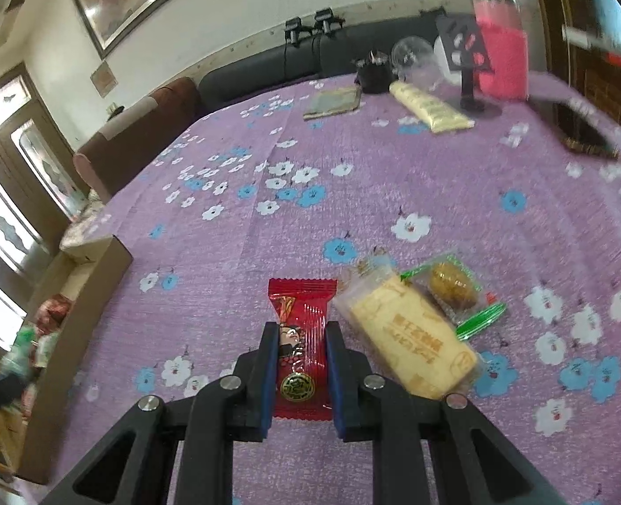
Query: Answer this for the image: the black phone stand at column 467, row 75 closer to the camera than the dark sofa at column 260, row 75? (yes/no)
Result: yes
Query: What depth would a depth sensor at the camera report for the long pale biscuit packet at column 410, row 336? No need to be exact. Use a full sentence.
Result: Relative to the camera, the long pale biscuit packet at column 410, row 336 sits at a depth of 5 inches.
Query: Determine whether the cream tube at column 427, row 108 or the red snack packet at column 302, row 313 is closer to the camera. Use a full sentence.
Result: Of the cream tube at column 427, row 108 and the red snack packet at column 302, row 313, the camera is closer to the red snack packet.
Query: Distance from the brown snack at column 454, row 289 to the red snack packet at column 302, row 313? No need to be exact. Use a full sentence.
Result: In the real scene, the red snack packet at column 302, row 313 and the brown snack at column 454, row 289 are separated by 3 inches, point to point.
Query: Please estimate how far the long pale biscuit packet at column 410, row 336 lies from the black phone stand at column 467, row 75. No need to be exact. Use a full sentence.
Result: The long pale biscuit packet at column 410, row 336 and the black phone stand at column 467, row 75 are 13 inches apart.
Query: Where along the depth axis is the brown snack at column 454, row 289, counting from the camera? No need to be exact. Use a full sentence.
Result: From where the picture was taken, the brown snack at column 454, row 289 is about 5 inches away.
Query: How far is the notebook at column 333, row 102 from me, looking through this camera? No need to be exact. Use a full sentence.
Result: The range from the camera to the notebook at column 333, row 102 is 15 inches.
